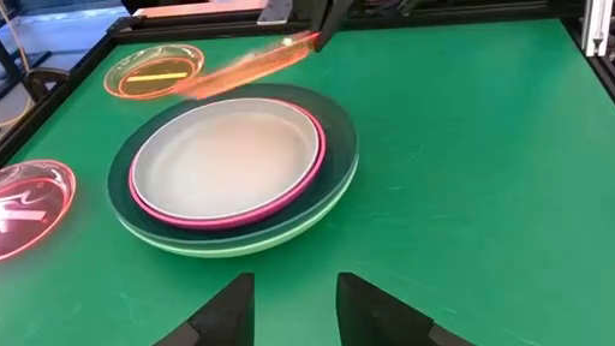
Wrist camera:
find the forward offset of the pink plate at <252, 215> from the fingertips along the gripper's axis
(in centimeters)
around 19.9 centimetres

How far do the fingertips need to slide left or right to match up with the dark green plate at <173, 236> in centimeters?
left by 8.0 centimetres

Please say if the pink plate at <252, 215> is on the left or right of the tool.
left

Please estimate how far the dark green plate at <173, 236> lies ahead of the gripper tips along its pointing axis. (in centimeters)
around 19.8 centimetres

